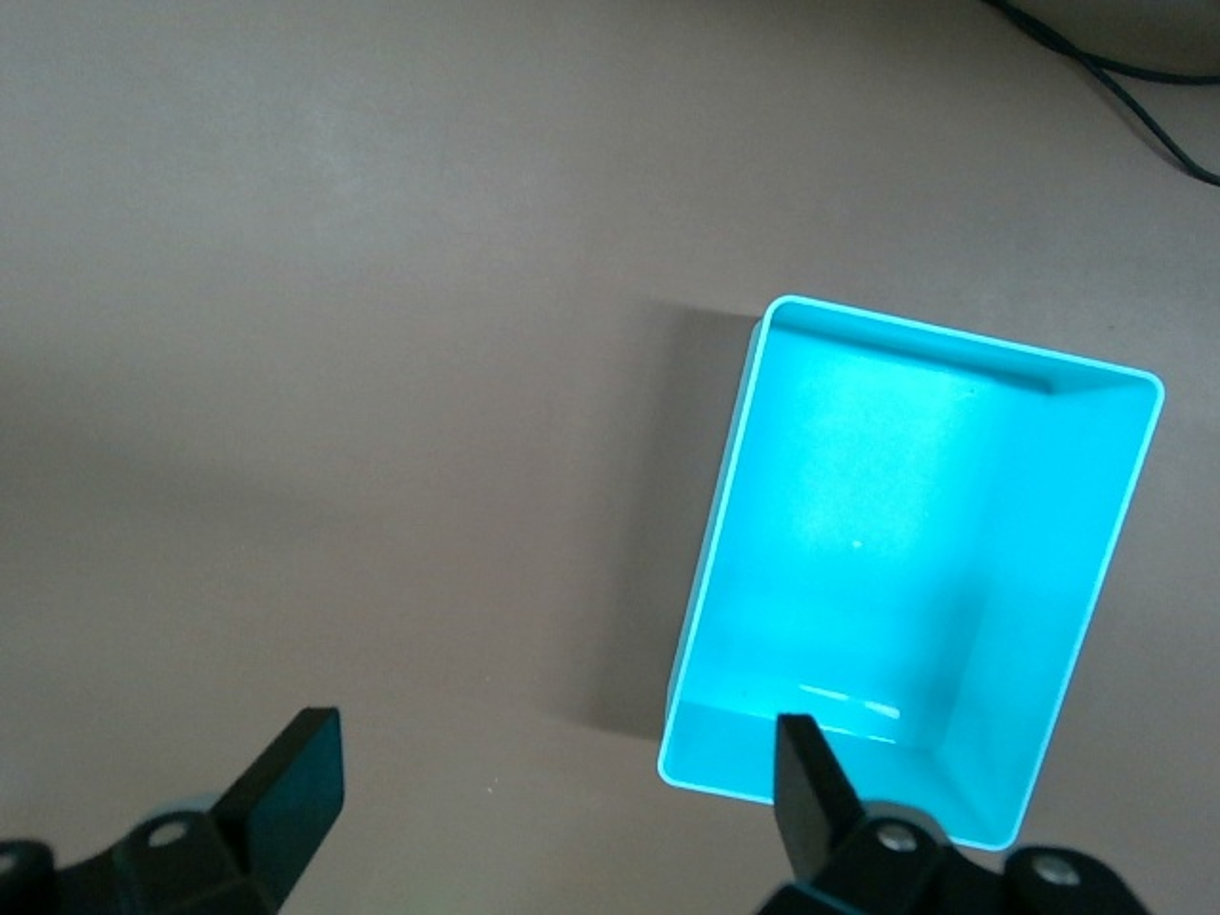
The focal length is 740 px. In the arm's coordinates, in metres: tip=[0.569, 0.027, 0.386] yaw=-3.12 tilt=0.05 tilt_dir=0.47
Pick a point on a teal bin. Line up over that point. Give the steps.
Teal bin: at (1095, 593)
Where the gripper would land: (617, 468)
Gap right in the image: about 0.291 m
Gap up in the image: about -0.062 m
Image right, in the arm's axes = (cos(yaw), sin(yaw)) = (cos(-3.12), sin(-3.12)) = (-1.000, -0.022)
Image up, in the arm's axes = (-sin(yaw), cos(yaw)) = (0.022, -1.000)
Move = gap right * image right + gap up * image up = 0.291 * (-1.000, -0.022) + (-0.062) * (0.022, -1.000) = (-0.292, 0.056) m
New position = tip + move = (0.569, 0.027) + (-0.292, 0.056) = (0.277, 0.083) m
Length of the move = sqrt((-0.292)^2 + 0.056^2) = 0.297 m
Lined up to begin with (within 0.02 m)? 0.297 >= 0.02, so no
